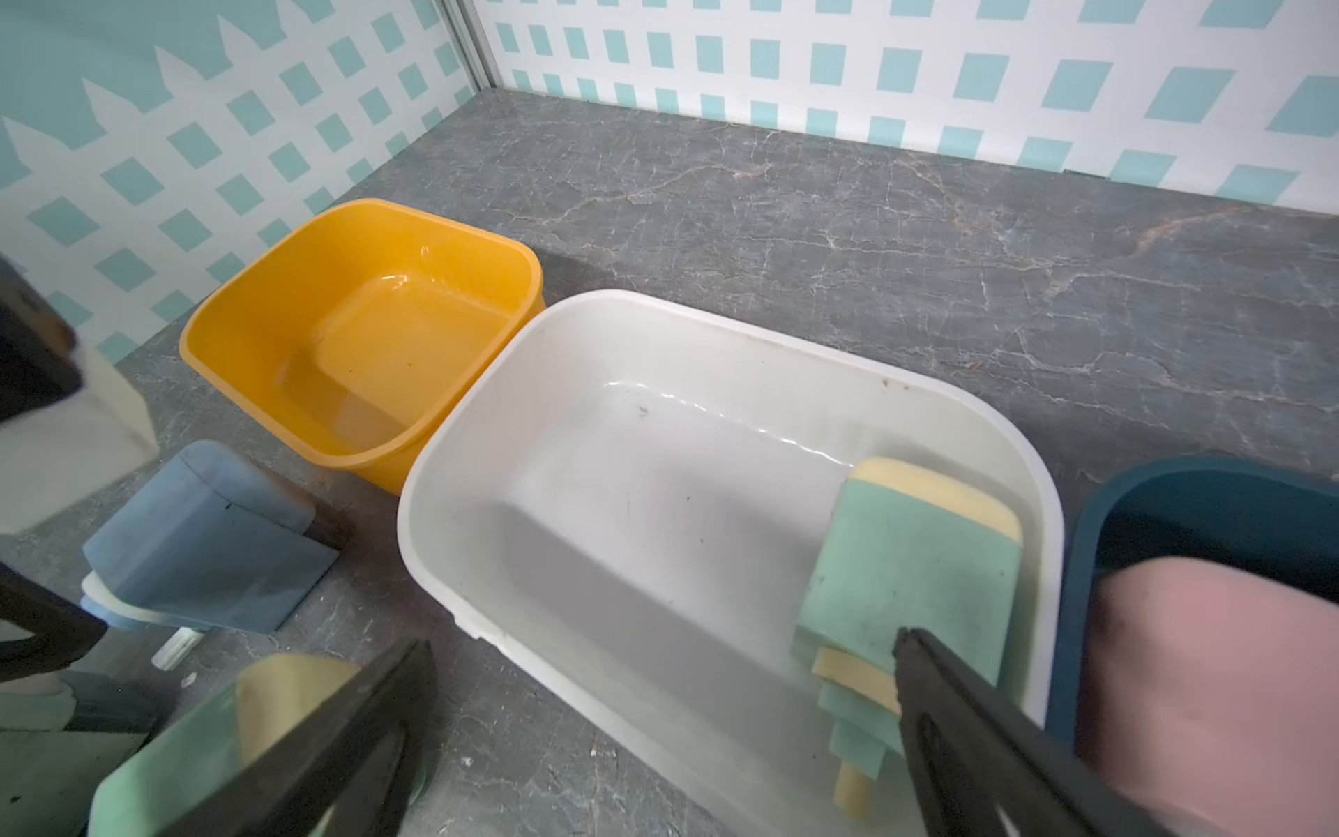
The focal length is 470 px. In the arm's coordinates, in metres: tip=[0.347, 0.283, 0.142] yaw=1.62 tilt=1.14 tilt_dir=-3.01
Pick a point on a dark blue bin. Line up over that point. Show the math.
Dark blue bin: at (1178, 503)
Going straight down, the gripper lands at: (714, 737)
Error right in the image ≈ 0.171 m
Error up in the image ≈ 0.060 m
Image right, in the arm's axes = (cos(yaw), sin(yaw)) = (cos(1.62), sin(1.62)) = (-0.049, 0.999)
Image up, in the arm's axes = (-sin(yaw), cos(yaw)) = (-0.999, -0.049)
Move = error right * image right + error up * image up = 0.171 * (-0.049, 0.999) + 0.060 * (-0.999, -0.049) = (-0.068, 0.168) m
New position = tip + move = (0.347, 0.283) + (-0.068, 0.168) = (0.279, 0.451) m
Distance to move = sqrt((-0.068)^2 + 0.168^2) = 0.181 m
Lined up before moving (within 0.02 m)? 0.181 >= 0.02, so no
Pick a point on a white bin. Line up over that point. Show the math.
White bin: at (621, 489)
Going straight down, the gripper lands at: (714, 737)
Error right in the image ≈ -0.045 m
Error up in the image ≈ 0.108 m
Image right, in the arm's axes = (cos(yaw), sin(yaw)) = (cos(1.62), sin(1.62)) = (-0.049, 0.999)
Image up, in the arm's axes = (-sin(yaw), cos(yaw)) = (-0.999, -0.049)
Move = error right * image right + error up * image up = -0.045 * (-0.049, 0.999) + 0.108 * (-0.999, -0.049) = (-0.106, -0.050) m
New position = tip + move = (0.347, 0.283) + (-0.106, -0.050) = (0.241, 0.233) m
Distance to move = sqrt((-0.106)^2 + (-0.050)^2) = 0.117 m
Lined up before moving (within 0.02 m)? 0.117 >= 0.02, so no
